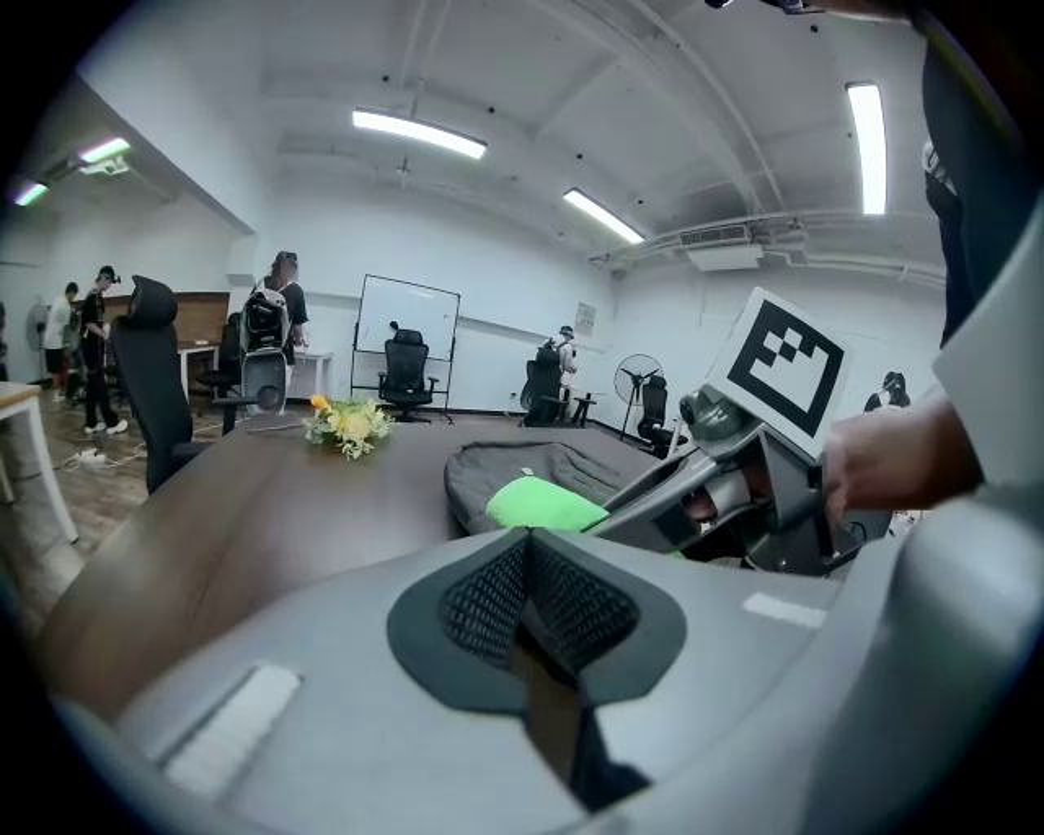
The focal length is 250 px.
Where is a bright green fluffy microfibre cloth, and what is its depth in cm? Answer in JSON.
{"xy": [527, 503], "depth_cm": 16.3}
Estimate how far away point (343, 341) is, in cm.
265.1
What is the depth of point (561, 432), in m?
0.909
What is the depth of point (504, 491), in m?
0.170
